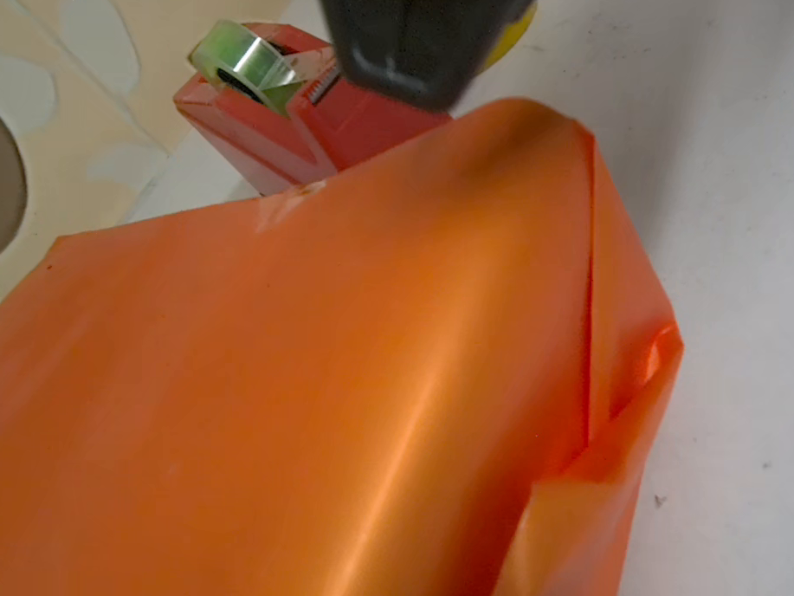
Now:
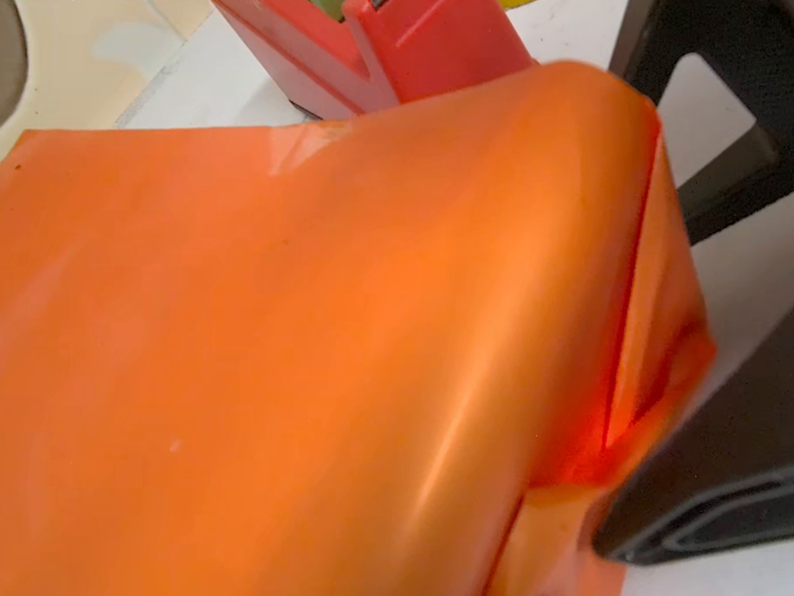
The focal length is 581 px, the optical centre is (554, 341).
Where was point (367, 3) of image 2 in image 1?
[306, 101]
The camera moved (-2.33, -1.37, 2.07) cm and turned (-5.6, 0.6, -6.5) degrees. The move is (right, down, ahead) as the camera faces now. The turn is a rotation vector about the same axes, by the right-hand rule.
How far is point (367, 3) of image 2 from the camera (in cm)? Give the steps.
Same point in image 1: (306, 101)
Lens distortion: small, but non-square pixels can throw off triangulation
Depth by eye: about 18.0 cm
